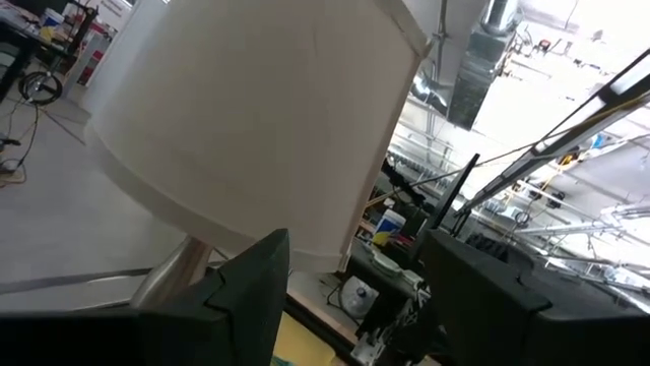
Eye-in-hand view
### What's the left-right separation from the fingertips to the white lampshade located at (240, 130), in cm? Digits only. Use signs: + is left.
+6.5

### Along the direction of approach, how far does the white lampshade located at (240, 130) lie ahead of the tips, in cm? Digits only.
10.5

